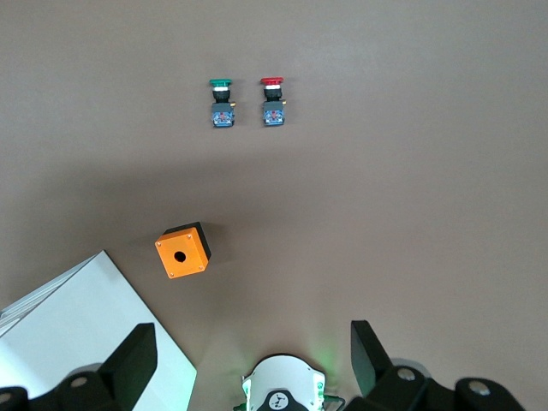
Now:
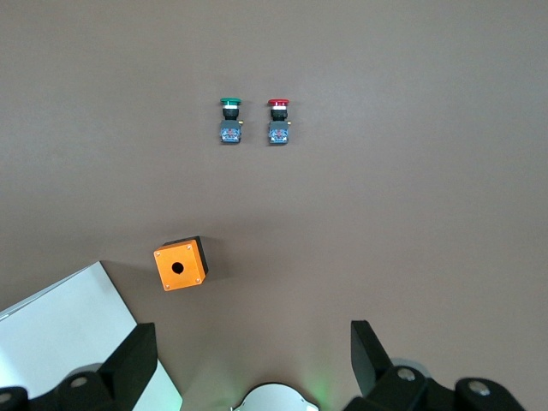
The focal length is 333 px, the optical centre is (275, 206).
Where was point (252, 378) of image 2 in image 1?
[260, 349]
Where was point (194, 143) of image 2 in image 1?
[186, 128]
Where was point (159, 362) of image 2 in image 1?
[171, 340]
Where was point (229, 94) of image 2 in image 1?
[219, 73]
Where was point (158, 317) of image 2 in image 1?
[166, 299]
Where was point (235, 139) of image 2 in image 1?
[228, 122]
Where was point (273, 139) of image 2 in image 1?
[268, 122]
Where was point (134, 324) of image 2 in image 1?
[142, 310]
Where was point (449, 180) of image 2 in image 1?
[455, 154]
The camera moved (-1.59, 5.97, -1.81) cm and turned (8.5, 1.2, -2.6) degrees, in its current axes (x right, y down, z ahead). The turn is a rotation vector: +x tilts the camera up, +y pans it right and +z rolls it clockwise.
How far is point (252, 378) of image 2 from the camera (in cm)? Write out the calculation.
Same point in image 1: (260, 349)
Lens distortion: small
With the camera's turn undone = (260, 349) rotated by (-8.5, -1.2, 2.6) degrees = (243, 411)
Shift in y = 411 - 378 = 33 px
Pixels from centre = 411 - 206 = 205 px
Depth = (focal length × move down - pixels from centre × move ahead) / shift = (333 × 5.97 - 205 × (-1.81)) / 33 = (1988.01 - (-371.05)) / 33 = 2359.06 / 33 = 71.5 cm
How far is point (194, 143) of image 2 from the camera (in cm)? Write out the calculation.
Same point in image 1: (186, 128)
Lens distortion: small
With the camera's turn undone = (186, 128) rotated by (-8.5, -1.2, 2.6) degrees = (183, 174)
Shift in y = 174 - 143 = 31 px
Pixels from centre = 174 - 206 = -32 px
Depth = (focal length × move down - pixels from centre × move ahead) / shift = (333 × 5.97 - (-32) × (-1.81)) / 31 = (1988.01 - 57.92) / 31 = 1930.09 / 31 = 62.3 cm
